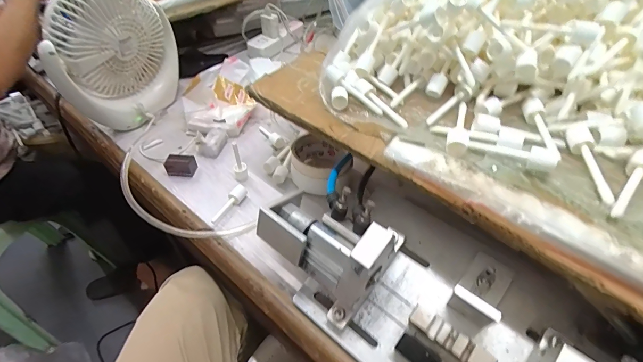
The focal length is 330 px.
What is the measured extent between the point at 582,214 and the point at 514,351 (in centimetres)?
12.7

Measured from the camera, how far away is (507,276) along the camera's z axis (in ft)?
1.006

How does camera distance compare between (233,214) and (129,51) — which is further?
(129,51)

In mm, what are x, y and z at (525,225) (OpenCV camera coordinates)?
(148, 32, 241)

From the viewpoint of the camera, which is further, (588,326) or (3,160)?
(3,160)

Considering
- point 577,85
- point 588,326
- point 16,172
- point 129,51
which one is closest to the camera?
point 588,326

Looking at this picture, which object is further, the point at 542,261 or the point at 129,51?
the point at 129,51

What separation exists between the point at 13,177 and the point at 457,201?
0.897 metres

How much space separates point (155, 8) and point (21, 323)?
92.1 centimetres

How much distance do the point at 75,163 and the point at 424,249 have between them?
2.946 feet

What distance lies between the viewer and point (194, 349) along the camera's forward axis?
0.390 m

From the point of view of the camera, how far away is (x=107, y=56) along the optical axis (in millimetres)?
498

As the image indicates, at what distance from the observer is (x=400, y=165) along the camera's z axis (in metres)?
0.300

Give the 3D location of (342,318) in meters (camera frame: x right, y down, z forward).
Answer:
(0.020, 0.129, 0.311)

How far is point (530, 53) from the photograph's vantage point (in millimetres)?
319

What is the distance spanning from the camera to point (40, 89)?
706 mm

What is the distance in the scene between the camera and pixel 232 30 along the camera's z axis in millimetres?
852

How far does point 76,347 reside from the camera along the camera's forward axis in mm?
657

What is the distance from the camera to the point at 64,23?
0.421 meters

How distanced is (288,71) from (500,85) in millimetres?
252

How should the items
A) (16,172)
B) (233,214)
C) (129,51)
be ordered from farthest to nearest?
(16,172), (129,51), (233,214)

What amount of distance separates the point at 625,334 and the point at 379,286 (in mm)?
186

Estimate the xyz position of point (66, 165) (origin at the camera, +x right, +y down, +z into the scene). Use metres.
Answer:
(-0.646, -0.040, 0.838)
